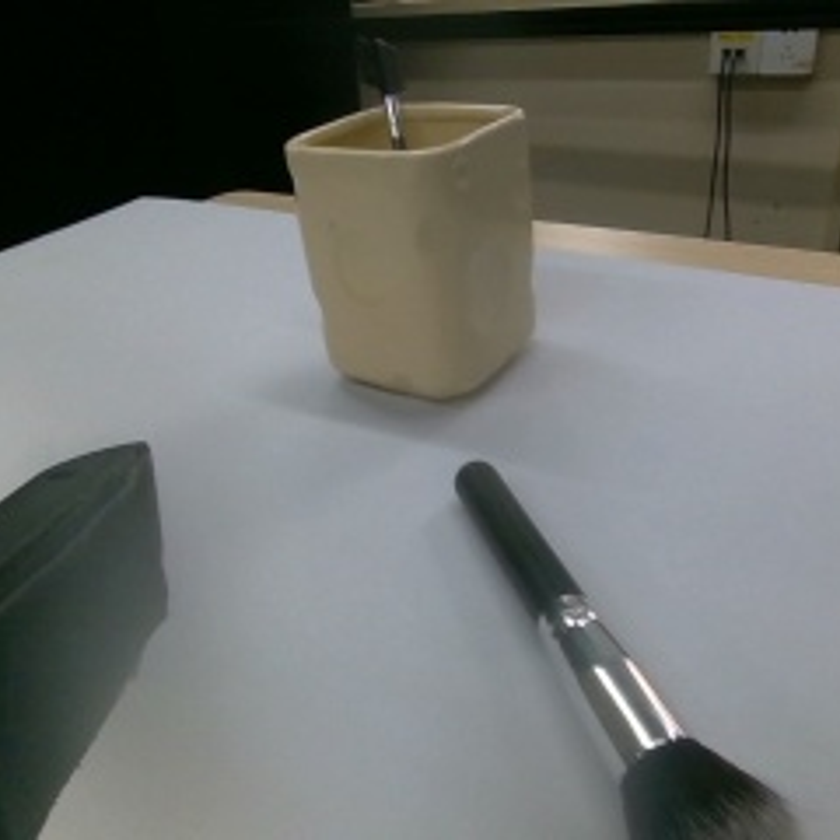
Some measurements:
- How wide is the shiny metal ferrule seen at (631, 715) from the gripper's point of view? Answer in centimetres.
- Something like 1.4 cm.
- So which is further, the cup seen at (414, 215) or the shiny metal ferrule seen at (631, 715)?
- It would be the cup.
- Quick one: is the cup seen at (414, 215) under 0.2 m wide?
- yes
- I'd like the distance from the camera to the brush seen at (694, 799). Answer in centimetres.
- 14.6 cm.
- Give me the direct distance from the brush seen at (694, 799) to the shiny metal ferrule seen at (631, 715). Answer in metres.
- approx 0.028 m
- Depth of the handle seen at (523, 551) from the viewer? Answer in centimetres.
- About 22.7 cm.
